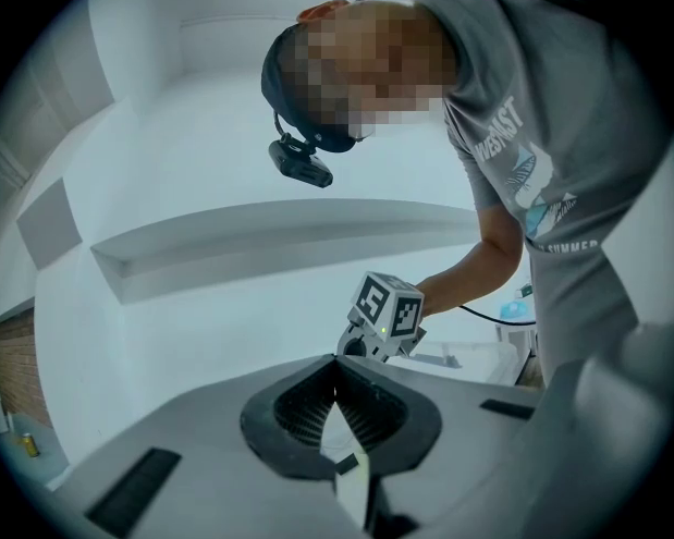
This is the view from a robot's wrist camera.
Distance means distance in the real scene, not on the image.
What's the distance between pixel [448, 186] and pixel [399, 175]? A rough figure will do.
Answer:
15 in
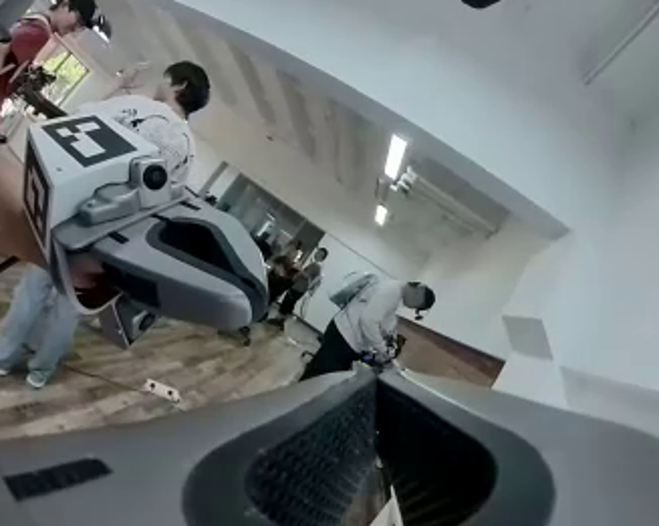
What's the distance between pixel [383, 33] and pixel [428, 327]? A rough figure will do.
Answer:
126 in
